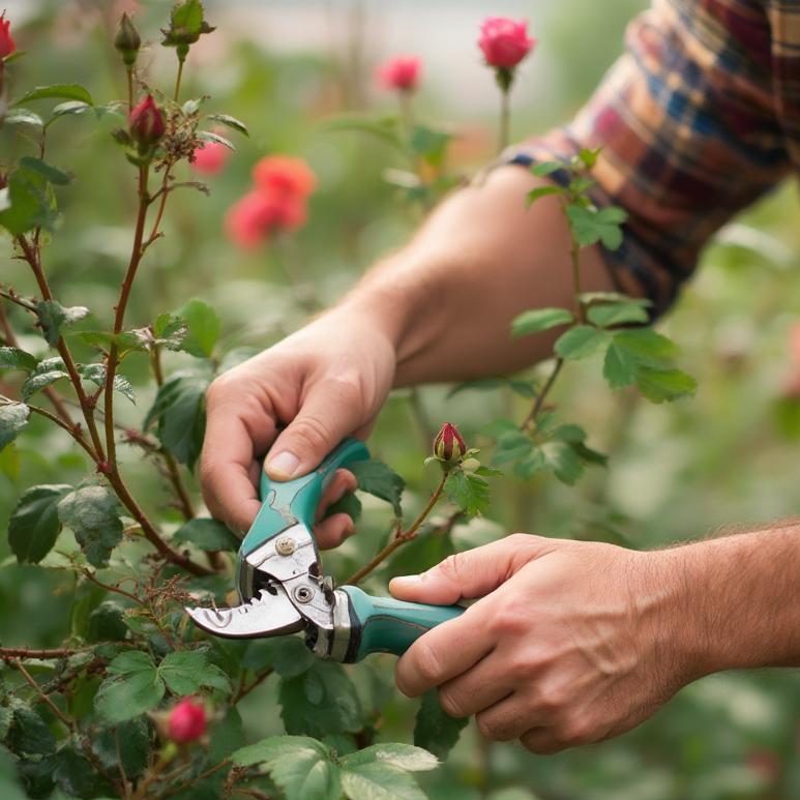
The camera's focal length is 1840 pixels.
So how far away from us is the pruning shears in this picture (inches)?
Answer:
35.8
